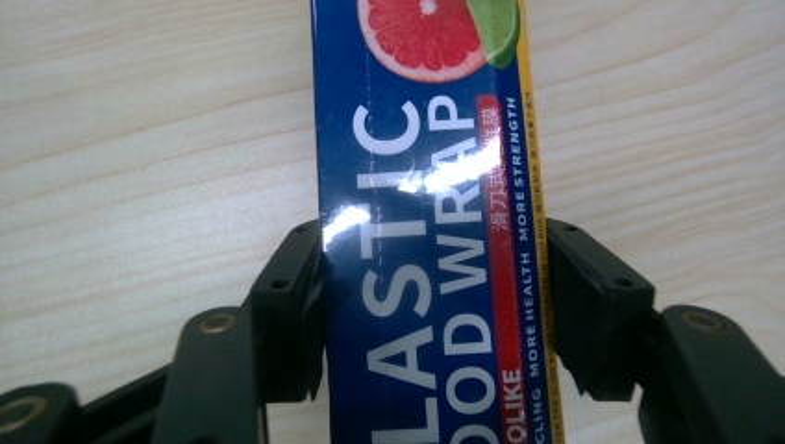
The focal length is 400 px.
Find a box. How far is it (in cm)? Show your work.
Position in the image: (443, 363)
Edges: (322, 227), (542, 215)
Size in pixels = √((542 − 322)² + (227 − 215)²) = 220 px
Physical size ≈ 4.8 cm
Distance from the camera = focal length × physical size / size in pixels = 400 × 4.8 / 220 = 8.7 cm
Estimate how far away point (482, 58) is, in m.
0.090
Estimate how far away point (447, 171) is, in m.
0.087
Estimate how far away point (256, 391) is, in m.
0.054
